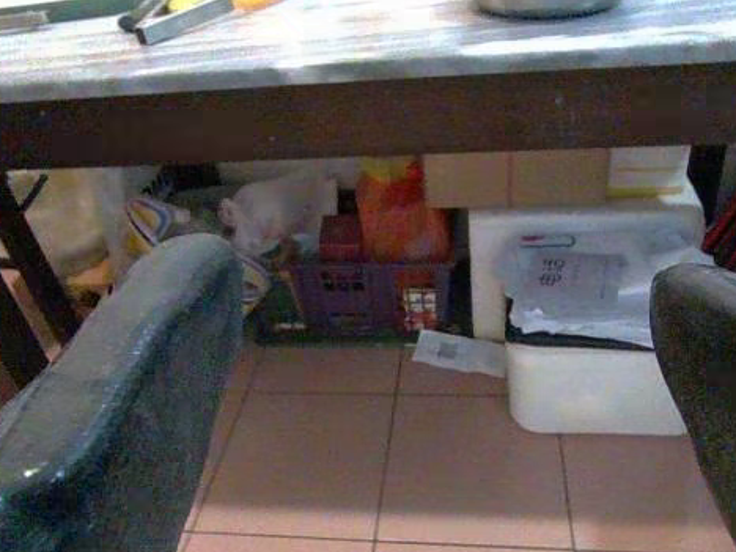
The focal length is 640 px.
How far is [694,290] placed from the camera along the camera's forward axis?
3.51 inches

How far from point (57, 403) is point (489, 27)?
498mm

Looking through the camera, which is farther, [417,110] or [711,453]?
[417,110]

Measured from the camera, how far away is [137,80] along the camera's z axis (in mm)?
505

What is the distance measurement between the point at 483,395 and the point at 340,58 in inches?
30.94

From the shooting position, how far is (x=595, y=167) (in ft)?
3.285

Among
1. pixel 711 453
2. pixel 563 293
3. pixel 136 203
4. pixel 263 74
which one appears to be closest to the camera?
pixel 711 453

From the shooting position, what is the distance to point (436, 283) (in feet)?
3.865

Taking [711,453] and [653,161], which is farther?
[653,161]

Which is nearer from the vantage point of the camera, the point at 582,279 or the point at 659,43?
the point at 659,43

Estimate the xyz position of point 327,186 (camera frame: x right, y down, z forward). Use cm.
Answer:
(-7.9, -18.2, 129.7)

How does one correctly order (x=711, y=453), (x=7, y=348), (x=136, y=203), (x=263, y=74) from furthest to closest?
(x=136, y=203), (x=7, y=348), (x=263, y=74), (x=711, y=453)

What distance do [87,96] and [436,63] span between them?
0.932 feet

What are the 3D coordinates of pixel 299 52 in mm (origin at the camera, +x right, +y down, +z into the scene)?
(-53, -175, 497)

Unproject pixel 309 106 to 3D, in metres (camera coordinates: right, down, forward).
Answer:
(-0.048, -0.139, 0.522)

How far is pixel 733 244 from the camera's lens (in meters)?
1.196

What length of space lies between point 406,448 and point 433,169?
45.7 cm

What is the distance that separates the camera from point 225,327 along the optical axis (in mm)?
94

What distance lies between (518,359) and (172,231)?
0.601 m

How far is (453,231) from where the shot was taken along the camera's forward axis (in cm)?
115.5

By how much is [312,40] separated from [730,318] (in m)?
0.497

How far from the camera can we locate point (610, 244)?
980mm

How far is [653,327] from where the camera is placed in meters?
0.102
